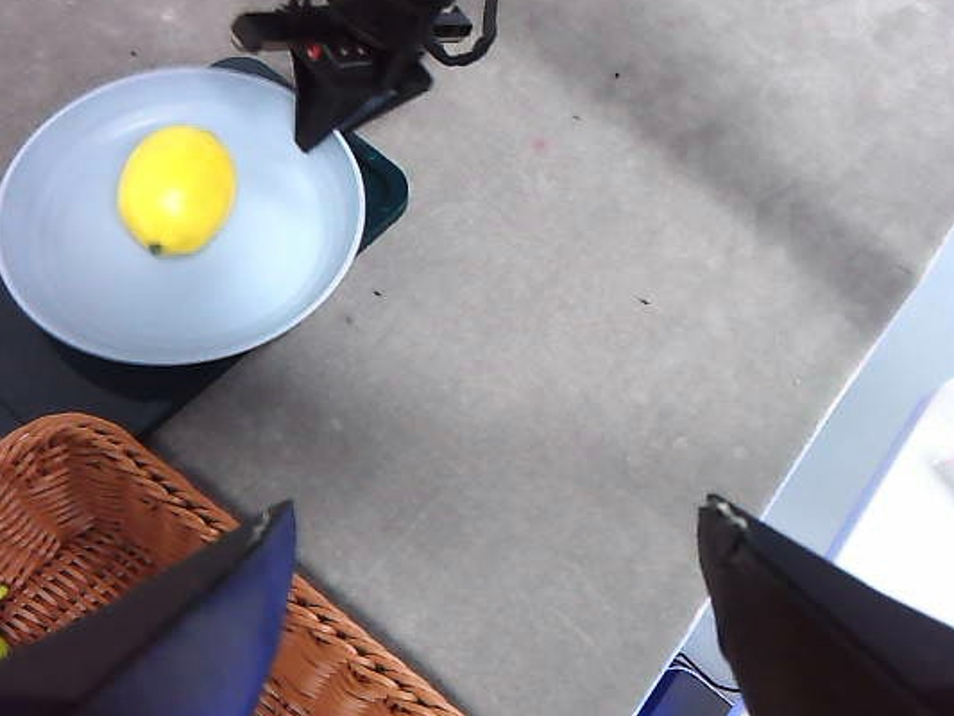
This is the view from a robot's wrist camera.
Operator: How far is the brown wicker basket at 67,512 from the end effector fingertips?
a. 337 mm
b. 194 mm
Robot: a. 337 mm
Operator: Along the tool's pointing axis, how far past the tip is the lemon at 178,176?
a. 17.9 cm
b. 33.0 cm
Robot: b. 33.0 cm
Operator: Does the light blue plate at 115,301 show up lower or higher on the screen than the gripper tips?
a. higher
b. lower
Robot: a. higher
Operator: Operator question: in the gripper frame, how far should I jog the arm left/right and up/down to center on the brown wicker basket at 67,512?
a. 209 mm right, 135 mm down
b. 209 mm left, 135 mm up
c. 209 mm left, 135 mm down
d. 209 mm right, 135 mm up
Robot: c. 209 mm left, 135 mm down
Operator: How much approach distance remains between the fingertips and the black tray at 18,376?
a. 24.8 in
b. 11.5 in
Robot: b. 11.5 in
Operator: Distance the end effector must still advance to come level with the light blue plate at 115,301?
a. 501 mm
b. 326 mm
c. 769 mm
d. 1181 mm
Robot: b. 326 mm
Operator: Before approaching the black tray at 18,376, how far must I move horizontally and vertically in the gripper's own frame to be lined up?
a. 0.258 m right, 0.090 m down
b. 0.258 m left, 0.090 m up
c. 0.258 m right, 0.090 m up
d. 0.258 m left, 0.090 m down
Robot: d. 0.258 m left, 0.090 m down
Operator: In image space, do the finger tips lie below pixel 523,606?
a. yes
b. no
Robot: b. no
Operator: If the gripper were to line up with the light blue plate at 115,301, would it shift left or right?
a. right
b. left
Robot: b. left
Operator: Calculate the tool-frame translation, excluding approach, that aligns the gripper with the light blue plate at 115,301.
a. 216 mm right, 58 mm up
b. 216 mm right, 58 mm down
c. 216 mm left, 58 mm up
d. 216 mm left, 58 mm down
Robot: d. 216 mm left, 58 mm down
